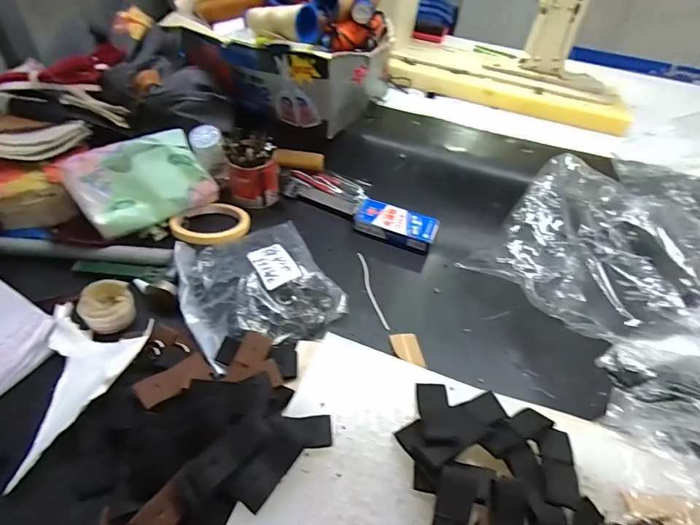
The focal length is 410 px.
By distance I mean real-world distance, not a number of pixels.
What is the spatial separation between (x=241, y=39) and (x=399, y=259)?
335 millimetres

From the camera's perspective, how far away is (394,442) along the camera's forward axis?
324mm

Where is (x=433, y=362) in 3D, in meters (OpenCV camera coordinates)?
(0.088, 0.104, 0.432)

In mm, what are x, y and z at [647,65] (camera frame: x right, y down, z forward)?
(1250, -827, 1733)

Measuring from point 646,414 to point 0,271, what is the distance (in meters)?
0.679

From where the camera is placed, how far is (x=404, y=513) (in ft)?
0.956

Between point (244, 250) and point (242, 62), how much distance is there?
0.250 m

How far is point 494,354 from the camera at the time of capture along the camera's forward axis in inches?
17.59

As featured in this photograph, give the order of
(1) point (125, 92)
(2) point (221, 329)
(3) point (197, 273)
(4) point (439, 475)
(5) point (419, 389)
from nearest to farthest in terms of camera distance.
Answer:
(4) point (439, 475) < (5) point (419, 389) < (2) point (221, 329) < (3) point (197, 273) < (1) point (125, 92)

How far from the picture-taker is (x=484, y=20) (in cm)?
179.6

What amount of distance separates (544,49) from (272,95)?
0.480 metres

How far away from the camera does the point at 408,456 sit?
0.317 meters

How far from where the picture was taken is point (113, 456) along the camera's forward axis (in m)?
0.334

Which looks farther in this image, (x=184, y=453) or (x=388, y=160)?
(x=388, y=160)

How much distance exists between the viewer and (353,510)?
29.2cm

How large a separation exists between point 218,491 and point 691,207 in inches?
23.98

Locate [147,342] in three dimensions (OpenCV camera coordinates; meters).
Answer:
(-0.189, 0.075, 0.384)

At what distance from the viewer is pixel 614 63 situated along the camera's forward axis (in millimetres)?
1772

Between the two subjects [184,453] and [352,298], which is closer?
[184,453]

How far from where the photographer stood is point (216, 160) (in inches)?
22.68

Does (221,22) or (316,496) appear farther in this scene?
(221,22)

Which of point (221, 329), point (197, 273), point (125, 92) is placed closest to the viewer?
point (221, 329)

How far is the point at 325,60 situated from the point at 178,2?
9.06 inches
